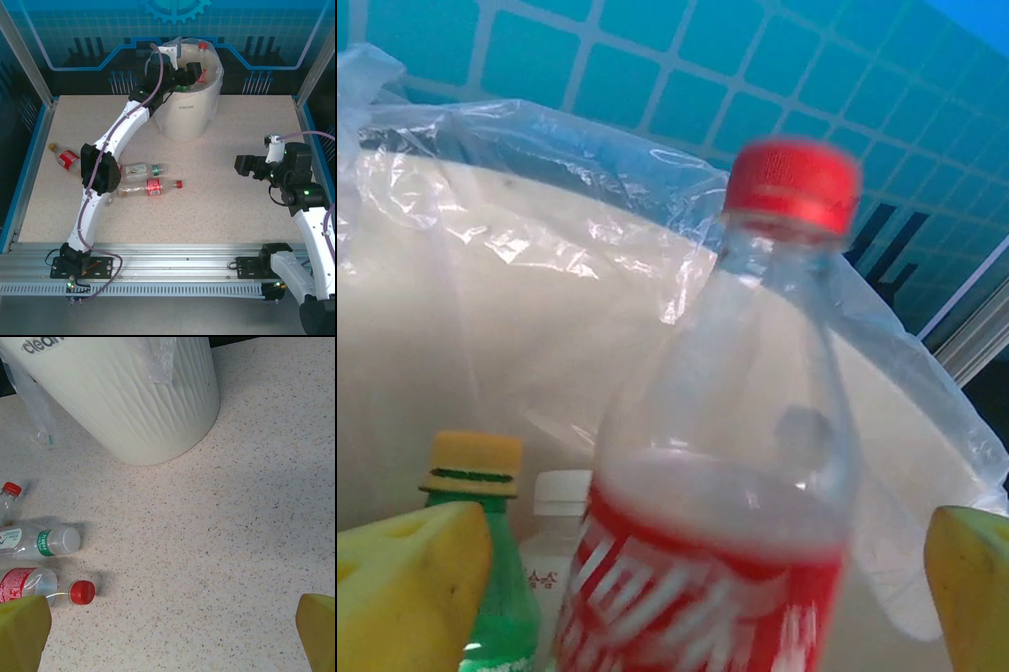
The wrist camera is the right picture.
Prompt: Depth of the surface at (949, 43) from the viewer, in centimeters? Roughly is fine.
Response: I'd say 29 centimeters.

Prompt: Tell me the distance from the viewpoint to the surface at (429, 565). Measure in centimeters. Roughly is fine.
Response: 8 centimeters from the camera.

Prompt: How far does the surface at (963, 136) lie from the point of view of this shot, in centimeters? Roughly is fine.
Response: Around 35 centimeters.

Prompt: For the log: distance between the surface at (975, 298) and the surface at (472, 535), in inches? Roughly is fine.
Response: Looks like 23 inches.

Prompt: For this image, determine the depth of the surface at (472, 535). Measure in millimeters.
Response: Roughly 89 millimeters.

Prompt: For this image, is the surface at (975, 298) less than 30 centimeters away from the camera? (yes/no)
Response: no

